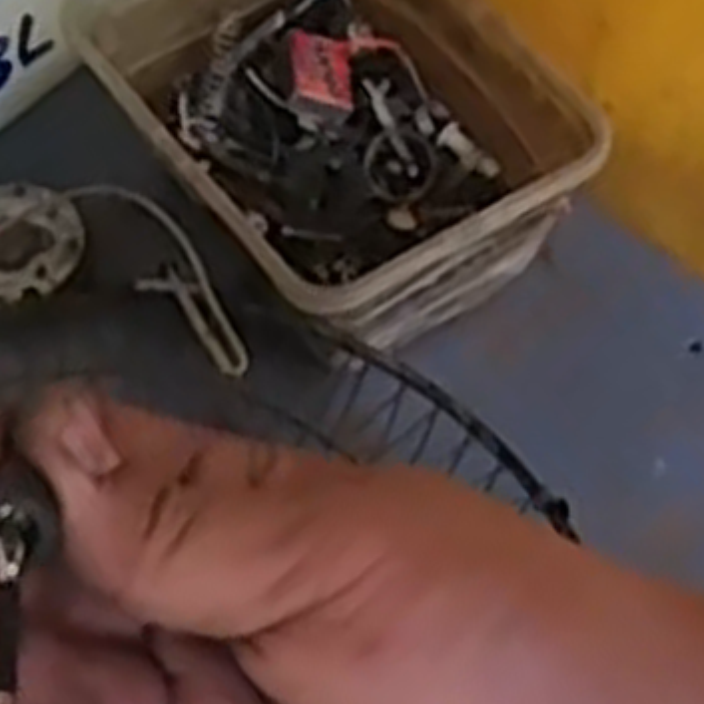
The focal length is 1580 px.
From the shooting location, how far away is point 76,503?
0.260m

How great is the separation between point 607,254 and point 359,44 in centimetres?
19.2

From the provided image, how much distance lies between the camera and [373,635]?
9.97 inches

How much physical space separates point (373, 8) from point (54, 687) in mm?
739

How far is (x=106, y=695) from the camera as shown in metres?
0.271

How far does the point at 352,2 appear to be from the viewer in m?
0.958

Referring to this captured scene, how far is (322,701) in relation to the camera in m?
0.260

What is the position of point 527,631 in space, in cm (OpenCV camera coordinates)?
(2.8, 4.5, 26.0)

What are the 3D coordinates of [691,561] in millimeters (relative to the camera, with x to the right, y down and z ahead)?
(185, 114, 873)

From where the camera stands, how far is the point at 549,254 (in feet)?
3.047

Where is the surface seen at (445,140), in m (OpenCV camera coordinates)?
(0.056, -0.126, 0.931)

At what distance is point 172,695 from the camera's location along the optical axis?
0.281 m

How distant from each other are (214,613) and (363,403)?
0.575 m

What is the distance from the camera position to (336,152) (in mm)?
913

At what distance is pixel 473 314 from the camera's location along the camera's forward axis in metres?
0.924
